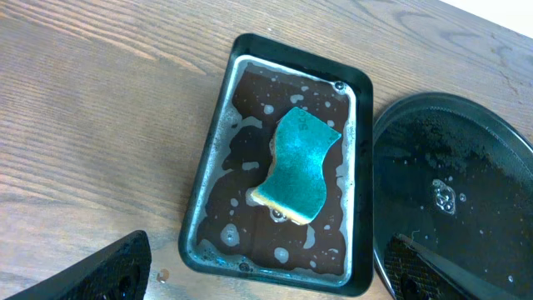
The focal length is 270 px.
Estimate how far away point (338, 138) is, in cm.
31.7
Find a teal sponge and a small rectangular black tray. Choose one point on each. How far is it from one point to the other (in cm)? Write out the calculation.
Teal sponge: pixel (301, 167), depth ≈ 28.8 cm
Small rectangular black tray: pixel (218, 180), depth ≈ 28.3 cm
Offset across the image ≈ 8.9 cm
Depth offset = 28.8 - 28.3 = 0.5 cm
Total distance = √(offset across the image² + depth offset²) = √(8.9² + 0.5²) = 8.9 cm
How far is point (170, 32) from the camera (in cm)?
34.5
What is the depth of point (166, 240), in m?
0.256
